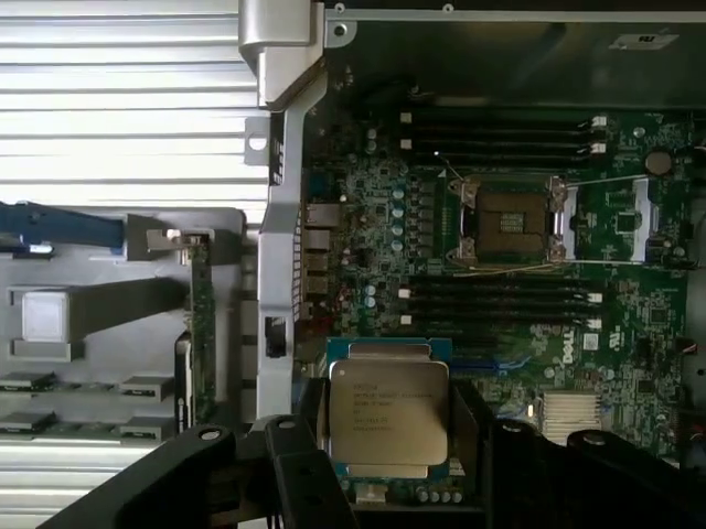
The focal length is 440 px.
i need the depth for the green circuit board at column 567, row 351
I need it in centimeters. Tell me briefly.
Answer:
Roughly 35.2 cm from the viewpoint.
What distance separates the point at column 644, row 73 from the camera, in centimeters? Tell me briefly.
Answer:
Close to 27.4 cm.
how far away is the point at column 644, row 73 from the point at column 510, row 147
I need it in centimeters. Answer in a sentence.
Answer:
I get 9.8 cm.
If I'm looking through this camera, how far away is the cpu at column 388, row 410, in centimeters? Tell me briefly.
Answer:
About 13.5 cm from the camera.
Work out how far the point at column 513, row 399 is from the camera's viewpoint. I need it in centimeters. Tell me briefly.
Answer:
Roughly 35.4 cm.
depth of the point at column 510, row 147
I need it in centimeters. Tell me briefly.
Answer:
Approximately 34.6 cm.
What's the range from the camera to the point at column 27, row 483, in centimeters? Tell me briefly.
Answer:
About 38.3 cm from the camera.
